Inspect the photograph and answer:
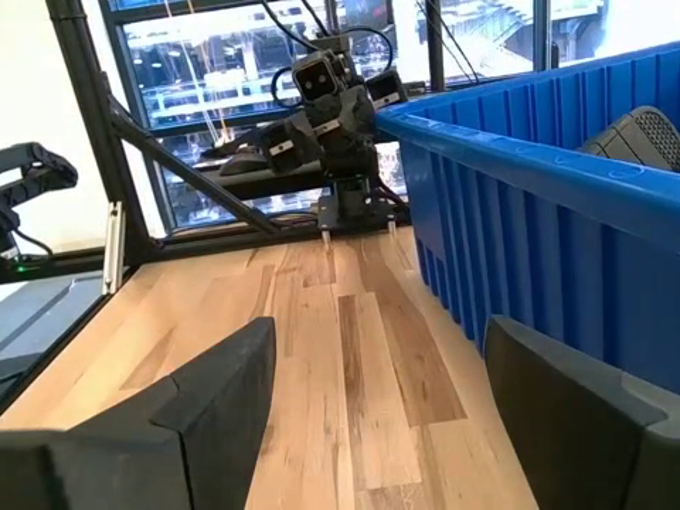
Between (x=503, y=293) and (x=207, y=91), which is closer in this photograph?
(x=503, y=293)

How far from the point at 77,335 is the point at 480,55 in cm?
350.6

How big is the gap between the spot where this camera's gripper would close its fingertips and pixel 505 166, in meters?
0.166

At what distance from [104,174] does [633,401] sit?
80.0 cm

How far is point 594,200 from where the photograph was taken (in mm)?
171

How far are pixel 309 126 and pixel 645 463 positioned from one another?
532 millimetres

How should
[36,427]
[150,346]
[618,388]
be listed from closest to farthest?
[618,388]
[36,427]
[150,346]

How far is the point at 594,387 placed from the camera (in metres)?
0.070

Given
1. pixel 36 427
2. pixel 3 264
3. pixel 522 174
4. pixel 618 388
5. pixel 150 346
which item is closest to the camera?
pixel 618 388

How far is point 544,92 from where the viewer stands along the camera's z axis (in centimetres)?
54.1

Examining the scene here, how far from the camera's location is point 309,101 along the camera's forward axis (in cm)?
56.0

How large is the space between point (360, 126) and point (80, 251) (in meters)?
0.583

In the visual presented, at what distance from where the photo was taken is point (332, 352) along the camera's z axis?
459mm

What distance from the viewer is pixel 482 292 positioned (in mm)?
378

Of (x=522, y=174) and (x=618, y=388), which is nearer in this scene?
(x=618, y=388)

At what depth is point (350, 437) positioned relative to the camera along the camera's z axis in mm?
346

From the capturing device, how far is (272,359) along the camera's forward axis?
10.0 cm

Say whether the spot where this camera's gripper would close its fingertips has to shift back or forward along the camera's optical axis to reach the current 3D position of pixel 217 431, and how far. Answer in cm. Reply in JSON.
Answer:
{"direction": "back", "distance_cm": 4.1}

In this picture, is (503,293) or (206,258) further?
(206,258)

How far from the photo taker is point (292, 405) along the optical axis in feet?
1.277

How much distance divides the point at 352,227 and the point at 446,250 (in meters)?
0.331

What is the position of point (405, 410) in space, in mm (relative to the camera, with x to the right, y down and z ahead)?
(52, 123, 365)

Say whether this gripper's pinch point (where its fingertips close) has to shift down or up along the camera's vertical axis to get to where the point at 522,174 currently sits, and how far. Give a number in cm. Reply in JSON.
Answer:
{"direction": "up", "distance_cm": 5.8}

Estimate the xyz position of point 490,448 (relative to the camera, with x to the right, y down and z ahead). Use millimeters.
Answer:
(105, 134, 317)

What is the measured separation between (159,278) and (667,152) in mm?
687

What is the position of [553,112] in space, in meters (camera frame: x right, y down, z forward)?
(0.256, -0.171, 0.550)

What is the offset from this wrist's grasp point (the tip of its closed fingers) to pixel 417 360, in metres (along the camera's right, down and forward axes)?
(0.060, 0.079, 0.318)
